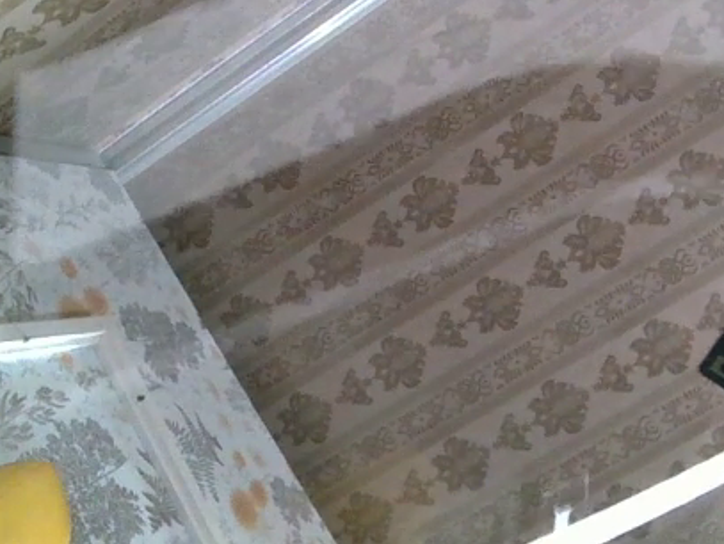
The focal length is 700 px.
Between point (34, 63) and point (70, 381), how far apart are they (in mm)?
285

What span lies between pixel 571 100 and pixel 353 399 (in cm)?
43.7

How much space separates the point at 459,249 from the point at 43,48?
1.564 feet

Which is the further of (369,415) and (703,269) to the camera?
(369,415)

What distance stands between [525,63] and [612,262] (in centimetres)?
25.1

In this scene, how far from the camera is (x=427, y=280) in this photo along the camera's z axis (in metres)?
0.822

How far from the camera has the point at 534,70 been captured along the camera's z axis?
0.786 meters

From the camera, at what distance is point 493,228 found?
0.805 meters

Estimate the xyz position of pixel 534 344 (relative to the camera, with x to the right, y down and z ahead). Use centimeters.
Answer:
(20.1, 8.3, 80.2)

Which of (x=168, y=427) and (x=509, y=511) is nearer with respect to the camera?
(x=168, y=427)

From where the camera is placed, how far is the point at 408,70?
0.811 metres

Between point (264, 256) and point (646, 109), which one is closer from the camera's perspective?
point (646, 109)

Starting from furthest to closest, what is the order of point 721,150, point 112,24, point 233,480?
1. point 721,150
2. point 233,480
3. point 112,24

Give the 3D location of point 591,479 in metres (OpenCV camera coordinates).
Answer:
(0.265, 0.238, 0.798)

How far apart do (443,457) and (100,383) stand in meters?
0.416

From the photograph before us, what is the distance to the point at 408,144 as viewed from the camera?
0.817 meters

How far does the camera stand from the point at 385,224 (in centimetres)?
82.8

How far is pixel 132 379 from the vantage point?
634 millimetres

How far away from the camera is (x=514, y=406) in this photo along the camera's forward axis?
0.811 meters

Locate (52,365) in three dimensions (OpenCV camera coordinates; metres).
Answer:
(-0.240, 0.072, 0.550)

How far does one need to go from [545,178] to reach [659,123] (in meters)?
0.141

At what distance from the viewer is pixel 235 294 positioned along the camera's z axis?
0.869 m

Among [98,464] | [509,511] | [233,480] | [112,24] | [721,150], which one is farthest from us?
[509,511]
